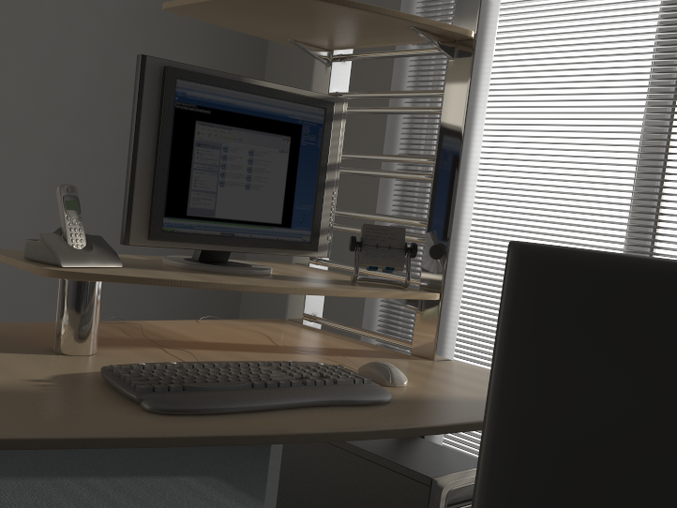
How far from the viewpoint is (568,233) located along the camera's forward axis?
2.85 metres

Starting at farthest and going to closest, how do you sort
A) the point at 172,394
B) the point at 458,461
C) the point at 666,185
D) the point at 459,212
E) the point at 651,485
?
1. the point at 666,185
2. the point at 459,212
3. the point at 458,461
4. the point at 172,394
5. the point at 651,485

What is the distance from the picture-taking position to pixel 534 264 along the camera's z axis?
87 centimetres

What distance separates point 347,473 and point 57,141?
2.00 metres

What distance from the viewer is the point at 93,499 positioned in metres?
2.73

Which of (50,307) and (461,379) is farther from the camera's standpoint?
(50,307)

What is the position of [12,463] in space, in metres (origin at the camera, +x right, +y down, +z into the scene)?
(-1.18, 0.76, 2.97)

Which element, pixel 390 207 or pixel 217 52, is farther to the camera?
pixel 217 52

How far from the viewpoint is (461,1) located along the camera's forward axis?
1897 millimetres

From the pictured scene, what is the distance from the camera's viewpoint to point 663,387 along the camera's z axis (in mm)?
816

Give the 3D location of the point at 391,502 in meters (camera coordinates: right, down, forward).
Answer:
(0.11, 0.50, 1.67)

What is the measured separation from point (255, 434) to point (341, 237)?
2262 mm

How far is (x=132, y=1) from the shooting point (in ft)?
10.9

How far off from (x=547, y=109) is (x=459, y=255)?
1217mm

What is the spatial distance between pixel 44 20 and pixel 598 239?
6.96ft

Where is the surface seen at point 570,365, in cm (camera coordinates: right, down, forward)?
(23, 11, 84)

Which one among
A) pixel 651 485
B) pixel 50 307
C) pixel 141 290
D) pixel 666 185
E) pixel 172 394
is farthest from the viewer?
pixel 141 290

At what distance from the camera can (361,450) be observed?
68.3 inches

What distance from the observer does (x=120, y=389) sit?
1.26 metres

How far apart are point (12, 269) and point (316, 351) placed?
173 cm

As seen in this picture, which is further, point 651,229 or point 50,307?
point 50,307

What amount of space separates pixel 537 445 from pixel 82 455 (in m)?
2.68

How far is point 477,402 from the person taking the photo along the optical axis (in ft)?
4.99
